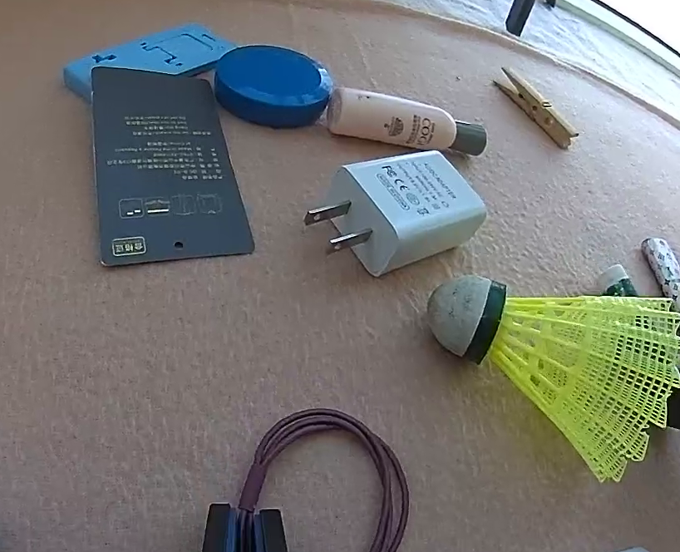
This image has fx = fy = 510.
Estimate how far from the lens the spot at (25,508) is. approx. 10.3 centimetres
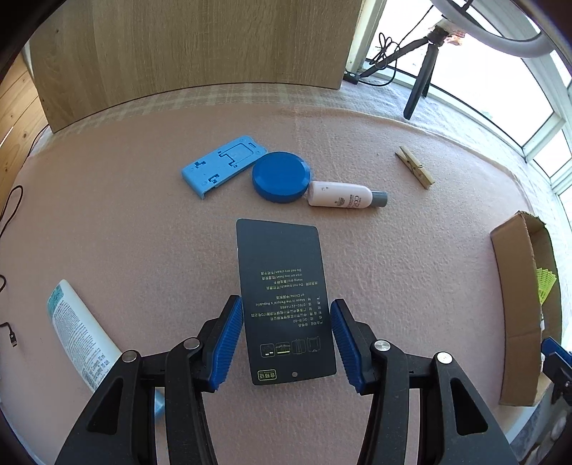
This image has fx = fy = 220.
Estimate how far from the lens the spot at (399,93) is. approx. 31.8 centimetres
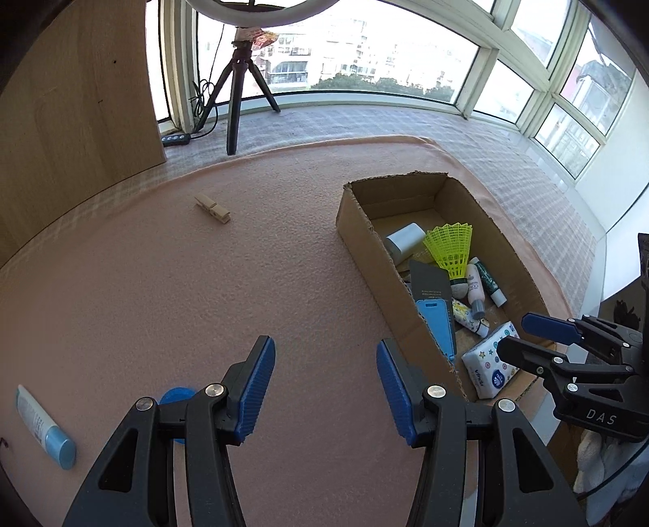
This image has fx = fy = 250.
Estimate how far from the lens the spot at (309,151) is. approx. 37.0 centimetres
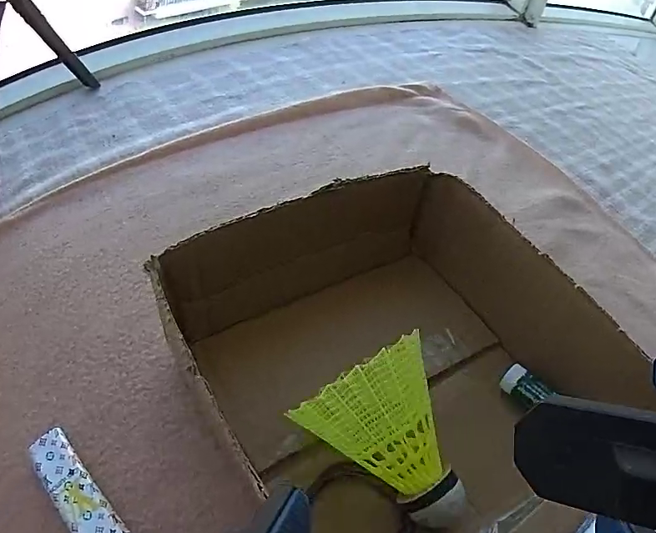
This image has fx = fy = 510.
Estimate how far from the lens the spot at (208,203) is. approx. 34.4 centimetres
